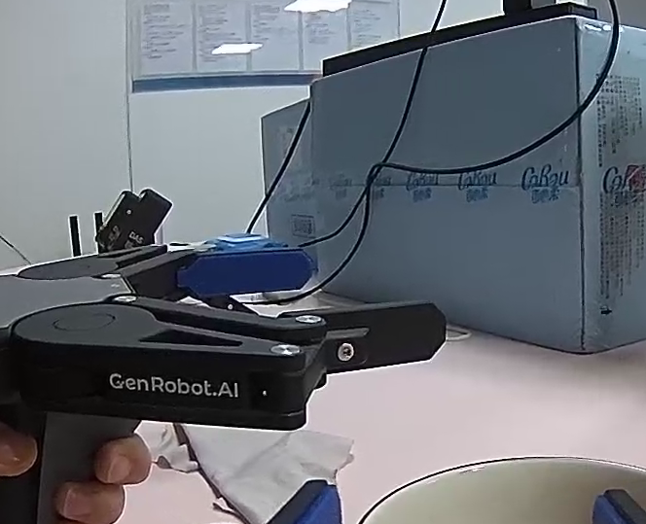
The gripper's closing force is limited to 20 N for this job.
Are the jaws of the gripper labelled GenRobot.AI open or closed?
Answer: Open
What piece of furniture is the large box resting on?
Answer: Table
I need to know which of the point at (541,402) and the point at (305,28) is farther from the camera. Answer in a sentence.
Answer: The point at (305,28) is further.
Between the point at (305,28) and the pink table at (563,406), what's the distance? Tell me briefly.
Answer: Approximately 292.2 cm.
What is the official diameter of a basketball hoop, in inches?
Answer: 18 inches
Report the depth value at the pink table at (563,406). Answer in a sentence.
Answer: It's 46.9 cm away.
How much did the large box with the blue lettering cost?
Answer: The photo can't tell me what the box cost.
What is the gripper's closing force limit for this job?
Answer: 20 N
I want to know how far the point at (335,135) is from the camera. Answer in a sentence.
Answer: It's 92.0 cm away.
